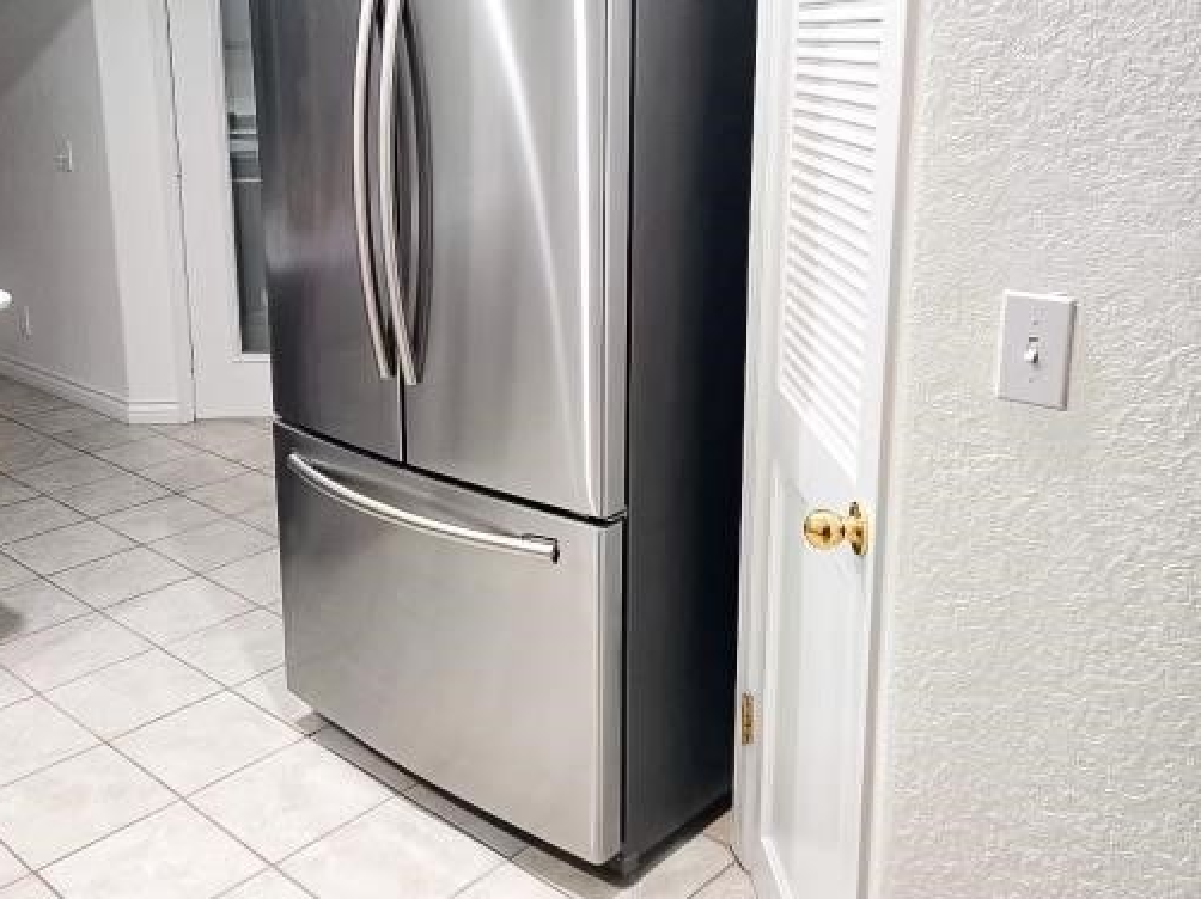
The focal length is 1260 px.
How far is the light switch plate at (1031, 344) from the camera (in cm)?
125.4
